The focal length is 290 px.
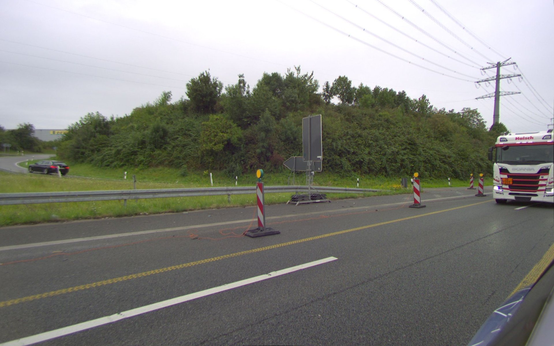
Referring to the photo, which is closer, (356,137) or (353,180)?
(353,180)

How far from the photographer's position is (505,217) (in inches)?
375

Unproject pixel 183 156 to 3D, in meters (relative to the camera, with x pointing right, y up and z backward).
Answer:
(-10.78, 1.52, -34.21)

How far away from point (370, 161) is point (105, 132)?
122 ft

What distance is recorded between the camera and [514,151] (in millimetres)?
14928

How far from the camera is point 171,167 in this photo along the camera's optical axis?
1322 inches

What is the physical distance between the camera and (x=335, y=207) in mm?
11456

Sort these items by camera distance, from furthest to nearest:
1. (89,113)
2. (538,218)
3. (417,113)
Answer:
(417,113) → (89,113) → (538,218)

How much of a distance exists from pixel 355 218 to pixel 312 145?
5112 mm

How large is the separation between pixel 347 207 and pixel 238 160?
22.5 metres

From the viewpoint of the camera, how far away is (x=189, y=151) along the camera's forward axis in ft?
112

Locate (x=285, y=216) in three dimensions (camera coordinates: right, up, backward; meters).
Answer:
(0.40, -1.43, -9.13)

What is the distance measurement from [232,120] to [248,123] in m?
7.64

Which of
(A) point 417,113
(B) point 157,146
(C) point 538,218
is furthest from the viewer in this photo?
(A) point 417,113

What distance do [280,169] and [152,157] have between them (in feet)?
51.5

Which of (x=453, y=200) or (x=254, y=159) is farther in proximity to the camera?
(x=254, y=159)

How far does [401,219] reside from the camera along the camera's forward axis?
8950 millimetres

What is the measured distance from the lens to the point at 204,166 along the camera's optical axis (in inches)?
1317

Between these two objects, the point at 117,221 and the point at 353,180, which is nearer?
the point at 117,221

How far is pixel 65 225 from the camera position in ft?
23.9

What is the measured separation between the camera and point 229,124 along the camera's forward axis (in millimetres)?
33312

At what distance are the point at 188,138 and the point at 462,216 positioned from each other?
3227 cm

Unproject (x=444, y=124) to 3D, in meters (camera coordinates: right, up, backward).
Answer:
(32.36, 8.23, -54.20)
